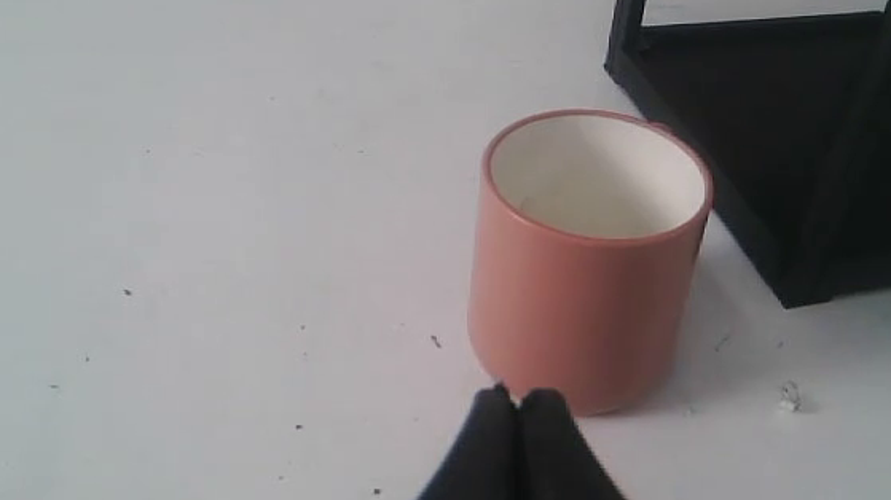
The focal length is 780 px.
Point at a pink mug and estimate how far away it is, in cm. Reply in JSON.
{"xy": [588, 261], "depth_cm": 24.6}
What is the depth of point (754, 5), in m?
0.63
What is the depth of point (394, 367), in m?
0.31
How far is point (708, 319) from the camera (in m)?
0.34
